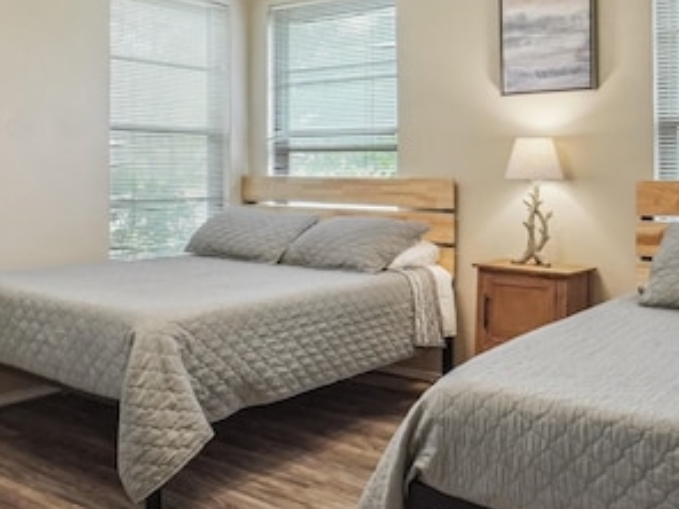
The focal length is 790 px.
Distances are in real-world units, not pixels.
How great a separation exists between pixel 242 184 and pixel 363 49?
114 cm

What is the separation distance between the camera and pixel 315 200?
4629 mm

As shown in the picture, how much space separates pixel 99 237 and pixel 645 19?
2.85 m

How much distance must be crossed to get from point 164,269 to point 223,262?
1.32 feet

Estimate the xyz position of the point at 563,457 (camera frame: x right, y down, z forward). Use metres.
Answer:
(0.48, 0.43, 1.83)

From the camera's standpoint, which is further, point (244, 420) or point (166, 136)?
point (166, 136)

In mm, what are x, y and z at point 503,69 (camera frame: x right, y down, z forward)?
(816, -934, 3995)

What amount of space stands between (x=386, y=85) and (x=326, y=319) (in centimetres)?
171

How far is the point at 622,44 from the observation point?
367 cm

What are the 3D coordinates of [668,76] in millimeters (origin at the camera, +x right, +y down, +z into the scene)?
(1452, -800, 3607)

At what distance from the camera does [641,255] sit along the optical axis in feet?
12.0

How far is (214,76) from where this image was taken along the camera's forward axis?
15.5ft

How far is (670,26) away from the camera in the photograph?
11.7 ft

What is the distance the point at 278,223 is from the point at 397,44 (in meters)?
1.19

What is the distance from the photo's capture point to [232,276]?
3593 millimetres

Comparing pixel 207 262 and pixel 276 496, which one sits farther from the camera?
pixel 207 262

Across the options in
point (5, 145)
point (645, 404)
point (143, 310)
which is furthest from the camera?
point (5, 145)

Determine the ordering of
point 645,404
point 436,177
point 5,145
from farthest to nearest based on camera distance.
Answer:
point 436,177
point 5,145
point 645,404

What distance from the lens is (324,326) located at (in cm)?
325

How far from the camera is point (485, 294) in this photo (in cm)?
386

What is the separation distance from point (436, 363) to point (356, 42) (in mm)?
1841

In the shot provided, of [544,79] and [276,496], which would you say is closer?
[276,496]

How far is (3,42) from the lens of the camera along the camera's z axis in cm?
354
